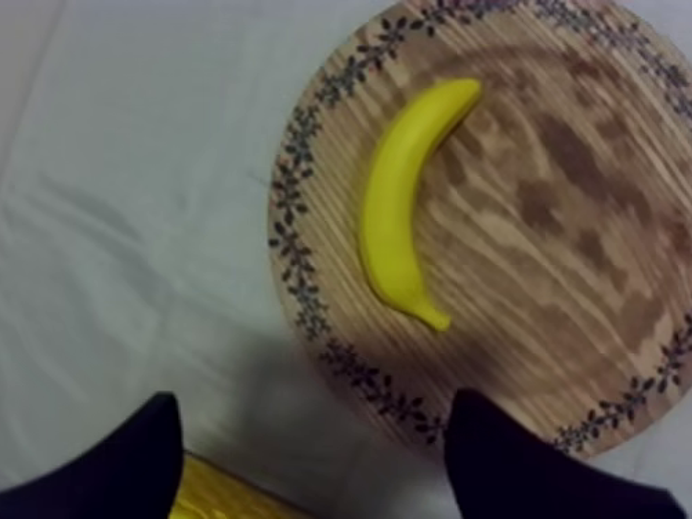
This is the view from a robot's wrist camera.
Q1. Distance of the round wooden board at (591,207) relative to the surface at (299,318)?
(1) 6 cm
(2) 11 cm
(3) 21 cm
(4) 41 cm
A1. 3

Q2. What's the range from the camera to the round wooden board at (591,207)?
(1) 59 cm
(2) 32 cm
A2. 2

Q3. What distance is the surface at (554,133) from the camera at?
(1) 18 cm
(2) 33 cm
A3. 2

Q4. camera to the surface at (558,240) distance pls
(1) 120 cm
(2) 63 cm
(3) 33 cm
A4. 3

